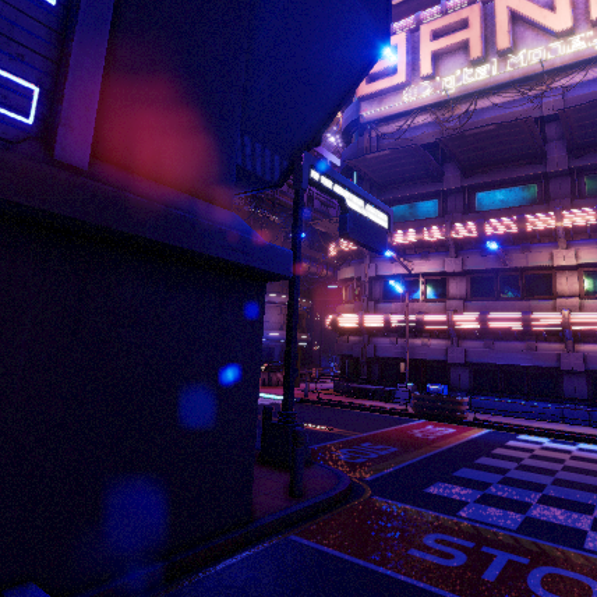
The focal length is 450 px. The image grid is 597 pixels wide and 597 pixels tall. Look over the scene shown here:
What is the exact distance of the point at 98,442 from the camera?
15.3 feet

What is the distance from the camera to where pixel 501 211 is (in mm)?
22977

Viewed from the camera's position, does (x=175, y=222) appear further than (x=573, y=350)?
No

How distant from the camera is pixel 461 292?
2415 cm

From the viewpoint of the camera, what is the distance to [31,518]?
13.6 ft

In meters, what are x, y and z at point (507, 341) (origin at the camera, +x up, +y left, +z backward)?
(-1.92, -10.07, -22.36)

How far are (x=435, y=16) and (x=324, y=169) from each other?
2092 cm

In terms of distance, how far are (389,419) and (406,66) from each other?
771 inches

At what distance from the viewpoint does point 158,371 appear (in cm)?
527

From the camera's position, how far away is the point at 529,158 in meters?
22.2

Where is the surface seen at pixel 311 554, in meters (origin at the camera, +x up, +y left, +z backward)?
(-3.28, -0.16, -6.18)

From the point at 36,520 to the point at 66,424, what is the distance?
2.72ft

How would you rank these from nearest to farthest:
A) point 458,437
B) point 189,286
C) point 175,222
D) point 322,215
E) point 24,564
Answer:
1. point 24,564
2. point 175,222
3. point 189,286
4. point 458,437
5. point 322,215

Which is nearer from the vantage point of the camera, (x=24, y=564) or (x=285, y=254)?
(x=24, y=564)

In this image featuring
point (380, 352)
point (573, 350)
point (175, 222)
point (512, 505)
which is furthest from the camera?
point (380, 352)

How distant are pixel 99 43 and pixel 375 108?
24731 millimetres

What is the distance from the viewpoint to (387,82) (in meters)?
25.7

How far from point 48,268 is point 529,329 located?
21365 mm

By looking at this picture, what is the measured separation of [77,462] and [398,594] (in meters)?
3.76

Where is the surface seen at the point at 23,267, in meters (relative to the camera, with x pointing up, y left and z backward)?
(0.31, 2.56, -4.04)

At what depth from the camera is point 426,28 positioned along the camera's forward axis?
969 inches

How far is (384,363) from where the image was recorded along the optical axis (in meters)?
26.6

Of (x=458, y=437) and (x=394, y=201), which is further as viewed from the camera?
(x=394, y=201)
